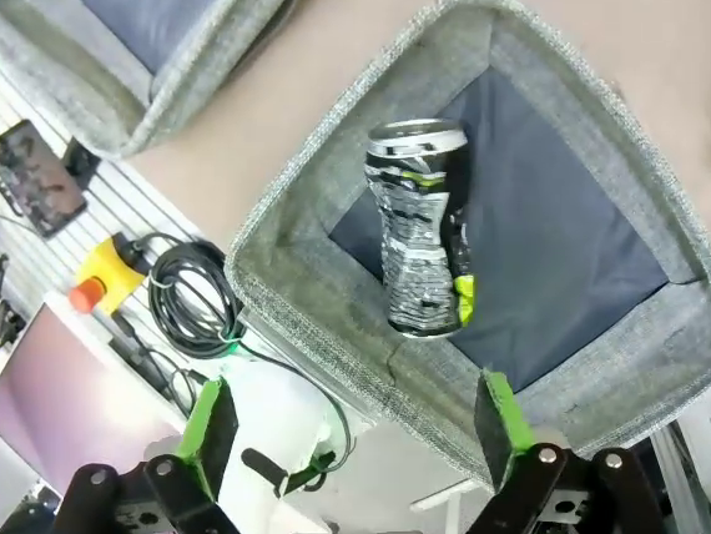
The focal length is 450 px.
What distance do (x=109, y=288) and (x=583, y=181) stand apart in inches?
20.64

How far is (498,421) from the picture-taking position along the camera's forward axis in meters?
0.114

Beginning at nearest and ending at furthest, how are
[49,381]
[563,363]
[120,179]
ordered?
1. [563,363]
2. [120,179]
3. [49,381]

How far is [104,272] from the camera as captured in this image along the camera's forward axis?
0.506 m

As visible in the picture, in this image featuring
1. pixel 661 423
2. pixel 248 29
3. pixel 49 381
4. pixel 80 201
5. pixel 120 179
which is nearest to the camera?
pixel 248 29

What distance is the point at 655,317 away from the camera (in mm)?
281

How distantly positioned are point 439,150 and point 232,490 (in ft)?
1.248

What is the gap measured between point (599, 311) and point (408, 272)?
0.495 ft

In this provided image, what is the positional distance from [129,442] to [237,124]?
565 millimetres

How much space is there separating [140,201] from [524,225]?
17.56 inches

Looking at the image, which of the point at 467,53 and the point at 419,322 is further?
the point at 419,322

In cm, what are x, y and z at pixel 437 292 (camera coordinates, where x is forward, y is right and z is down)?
(27.6, 5.0, 1.6)

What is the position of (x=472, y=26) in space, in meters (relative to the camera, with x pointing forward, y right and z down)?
(0.223, 0.065, -0.133)

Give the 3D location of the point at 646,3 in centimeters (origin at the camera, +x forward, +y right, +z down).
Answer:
(20.4, 18.0, -16.2)

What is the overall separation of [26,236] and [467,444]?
2.261ft

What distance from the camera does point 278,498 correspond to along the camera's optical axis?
438 mm

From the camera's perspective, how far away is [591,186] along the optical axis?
26.1 centimetres

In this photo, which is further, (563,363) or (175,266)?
(175,266)

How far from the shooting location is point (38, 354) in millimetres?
585

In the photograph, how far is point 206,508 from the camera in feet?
0.262

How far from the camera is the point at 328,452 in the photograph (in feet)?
1.890

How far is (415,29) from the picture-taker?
0.563 ft

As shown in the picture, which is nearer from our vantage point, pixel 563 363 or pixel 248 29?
pixel 248 29
